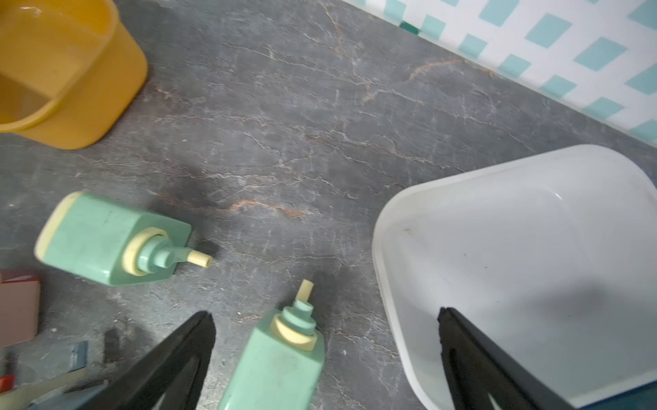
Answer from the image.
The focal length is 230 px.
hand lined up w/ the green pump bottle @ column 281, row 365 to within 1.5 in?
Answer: No
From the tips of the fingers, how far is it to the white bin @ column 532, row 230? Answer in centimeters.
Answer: Around 27.1 cm to the white bin @ column 532, row 230.
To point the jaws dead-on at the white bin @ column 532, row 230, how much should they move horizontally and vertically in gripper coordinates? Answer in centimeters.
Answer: It's 22.3 cm to the right and 5.1 cm down.
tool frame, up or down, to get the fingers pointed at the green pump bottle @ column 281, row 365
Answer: Go down.
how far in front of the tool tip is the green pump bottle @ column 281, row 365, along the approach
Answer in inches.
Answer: About 1.0 in.
